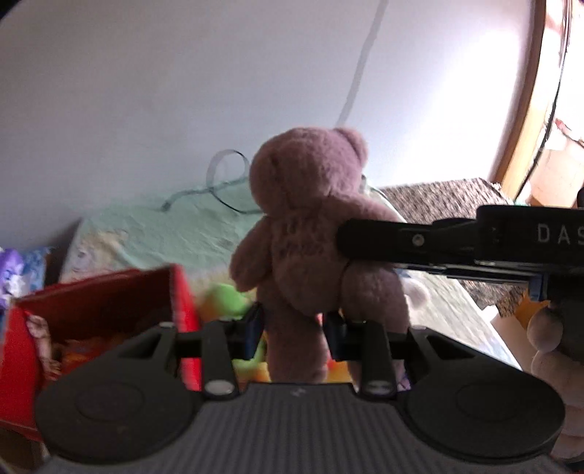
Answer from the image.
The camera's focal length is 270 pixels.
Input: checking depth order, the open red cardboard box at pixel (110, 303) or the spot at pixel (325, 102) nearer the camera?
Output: the open red cardboard box at pixel (110, 303)
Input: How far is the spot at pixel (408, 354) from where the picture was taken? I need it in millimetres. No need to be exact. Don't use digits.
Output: eighty-nine millimetres
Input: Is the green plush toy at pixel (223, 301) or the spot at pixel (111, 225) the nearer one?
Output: the green plush toy at pixel (223, 301)
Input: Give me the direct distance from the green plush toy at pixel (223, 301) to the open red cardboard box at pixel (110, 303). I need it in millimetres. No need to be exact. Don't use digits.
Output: one hundred fifty-five millimetres
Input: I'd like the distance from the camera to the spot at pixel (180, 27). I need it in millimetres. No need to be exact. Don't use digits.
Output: three hundred eighty-four millimetres
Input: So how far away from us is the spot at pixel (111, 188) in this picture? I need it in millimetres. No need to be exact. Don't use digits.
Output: five hundred fifty-two millimetres
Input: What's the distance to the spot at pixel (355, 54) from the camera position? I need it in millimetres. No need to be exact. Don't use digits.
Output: five hundred fifty millimetres
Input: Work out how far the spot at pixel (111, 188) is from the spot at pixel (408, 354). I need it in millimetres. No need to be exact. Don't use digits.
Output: seven hundred seventeen millimetres
